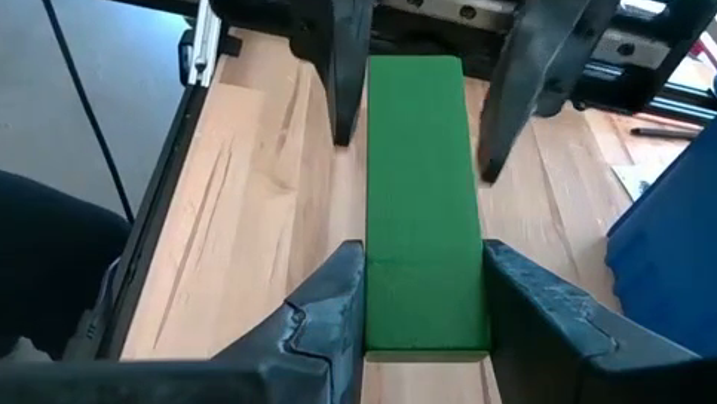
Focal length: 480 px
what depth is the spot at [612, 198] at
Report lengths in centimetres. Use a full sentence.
In camera coordinates, the spot at [612, 198] has a depth of 51.0 cm.
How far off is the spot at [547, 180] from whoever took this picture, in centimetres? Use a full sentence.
From where the picture was taken, the spot at [547, 180] is about 50.2 cm away.
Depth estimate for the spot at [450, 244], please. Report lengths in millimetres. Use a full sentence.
Along the camera's viewing axis, the spot at [450, 244] is 95 mm out.
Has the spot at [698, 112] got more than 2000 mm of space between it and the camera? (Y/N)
N
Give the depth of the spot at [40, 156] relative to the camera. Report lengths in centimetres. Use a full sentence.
The distance between the lens and the spot at [40, 156] is 122.7 cm.
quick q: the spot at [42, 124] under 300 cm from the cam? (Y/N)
Y
